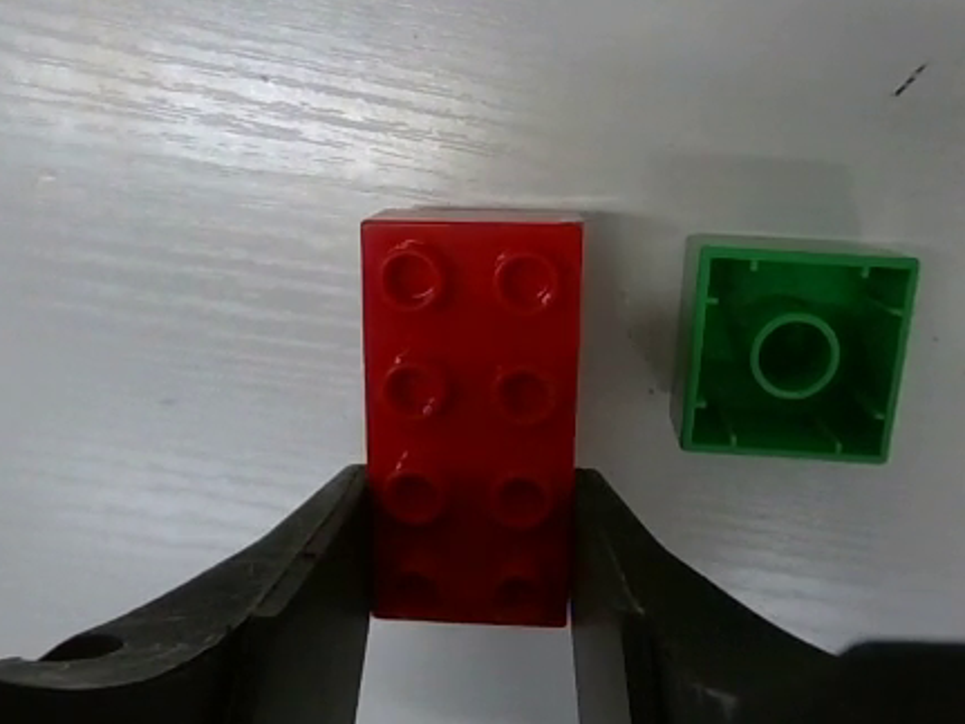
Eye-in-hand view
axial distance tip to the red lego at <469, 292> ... 8 millimeters
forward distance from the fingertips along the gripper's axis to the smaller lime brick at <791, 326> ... 12 millimeters
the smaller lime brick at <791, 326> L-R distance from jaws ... 50 millimeters right
